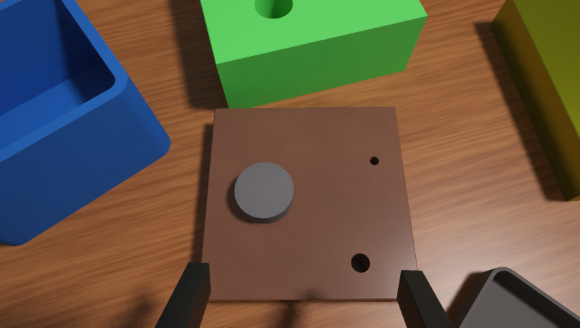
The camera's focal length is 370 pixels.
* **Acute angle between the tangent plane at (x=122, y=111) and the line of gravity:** 0 degrees
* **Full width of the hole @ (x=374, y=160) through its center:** 6mm
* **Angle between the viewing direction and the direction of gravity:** 24 degrees
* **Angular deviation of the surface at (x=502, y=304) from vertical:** 90 degrees
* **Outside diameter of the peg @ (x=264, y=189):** 33mm
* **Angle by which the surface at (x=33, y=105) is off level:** 0 degrees
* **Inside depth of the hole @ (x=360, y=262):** 16mm
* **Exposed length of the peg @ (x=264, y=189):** 12mm
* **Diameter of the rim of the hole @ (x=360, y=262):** 10mm
